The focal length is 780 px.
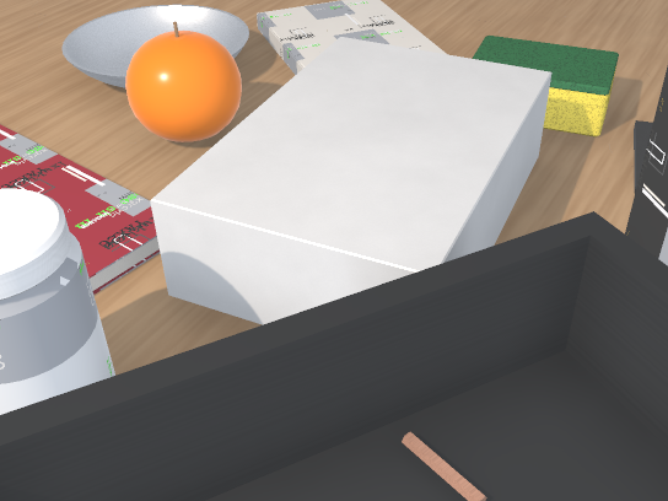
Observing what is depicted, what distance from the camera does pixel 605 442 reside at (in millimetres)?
346

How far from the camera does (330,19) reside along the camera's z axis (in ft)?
2.356

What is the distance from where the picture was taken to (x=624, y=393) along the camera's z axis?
1.179 feet

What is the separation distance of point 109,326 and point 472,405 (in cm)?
19.4

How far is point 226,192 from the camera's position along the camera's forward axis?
401 mm

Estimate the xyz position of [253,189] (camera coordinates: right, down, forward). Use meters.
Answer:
(-0.041, -0.031, 0.402)

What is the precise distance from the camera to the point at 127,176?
537 mm

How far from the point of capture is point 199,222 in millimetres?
391

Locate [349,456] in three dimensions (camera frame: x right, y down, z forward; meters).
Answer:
(0.007, 0.090, 0.344)

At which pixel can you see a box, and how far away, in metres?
[351, 179], 0.408 metres

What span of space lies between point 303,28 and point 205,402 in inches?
18.87

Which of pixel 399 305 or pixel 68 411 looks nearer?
pixel 68 411

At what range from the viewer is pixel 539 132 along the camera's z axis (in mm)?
522

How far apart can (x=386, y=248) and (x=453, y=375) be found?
6.6 cm

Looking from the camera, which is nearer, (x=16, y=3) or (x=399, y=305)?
(x=399, y=305)

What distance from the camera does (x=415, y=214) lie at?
38.2 cm

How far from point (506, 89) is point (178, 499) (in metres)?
0.314

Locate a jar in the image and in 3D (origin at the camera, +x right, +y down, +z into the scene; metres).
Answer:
(21,305), at (-0.120, 0.021, 0.304)

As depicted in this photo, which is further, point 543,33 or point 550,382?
point 543,33
